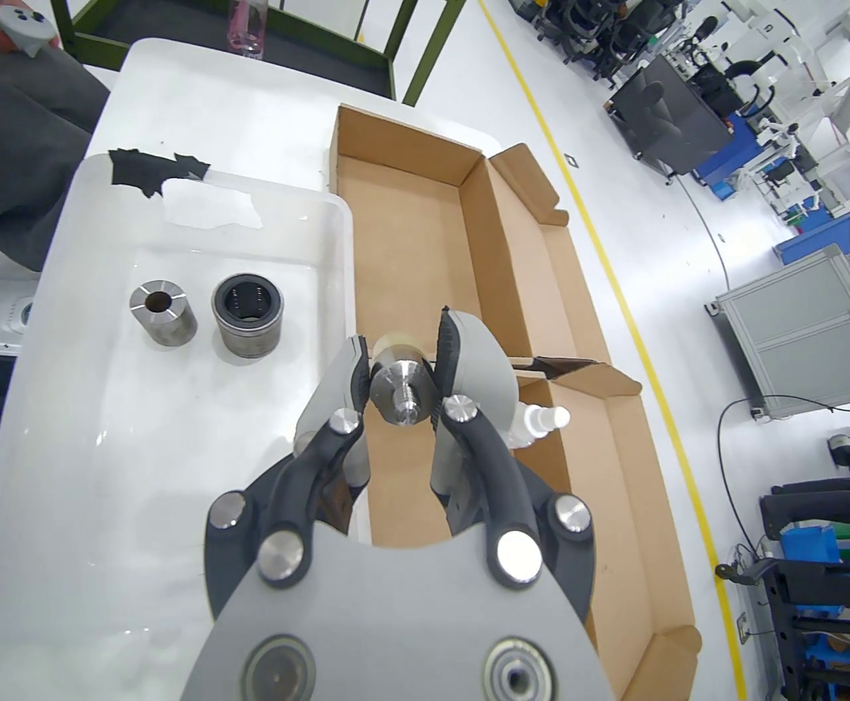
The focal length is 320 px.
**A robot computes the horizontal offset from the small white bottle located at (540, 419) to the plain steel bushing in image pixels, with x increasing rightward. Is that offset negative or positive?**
negative

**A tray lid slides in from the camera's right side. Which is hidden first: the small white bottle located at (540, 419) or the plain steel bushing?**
the small white bottle

